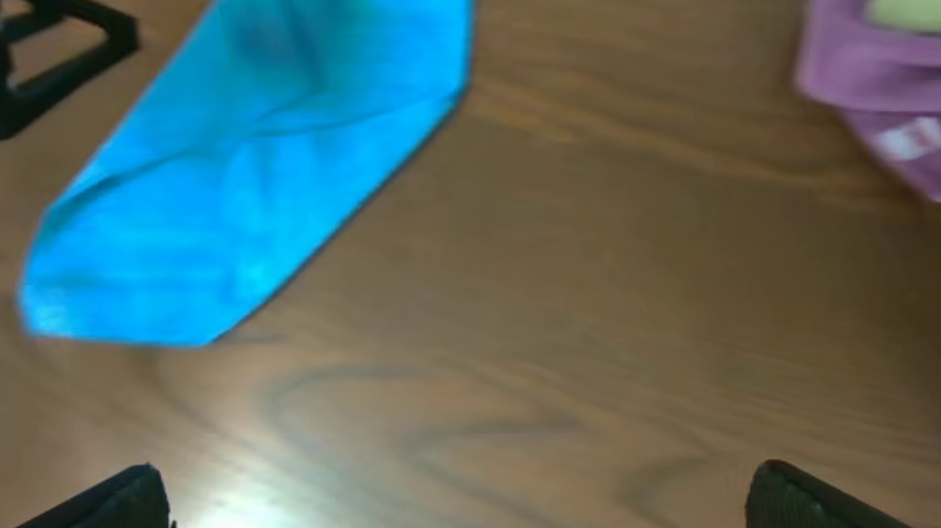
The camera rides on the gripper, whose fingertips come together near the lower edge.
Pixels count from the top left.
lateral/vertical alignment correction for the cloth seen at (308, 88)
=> That's 10.4 centimeters to the left and 2.4 centimeters up.
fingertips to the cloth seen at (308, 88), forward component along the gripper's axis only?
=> The cloth seen at (308, 88): 38.3 centimeters.
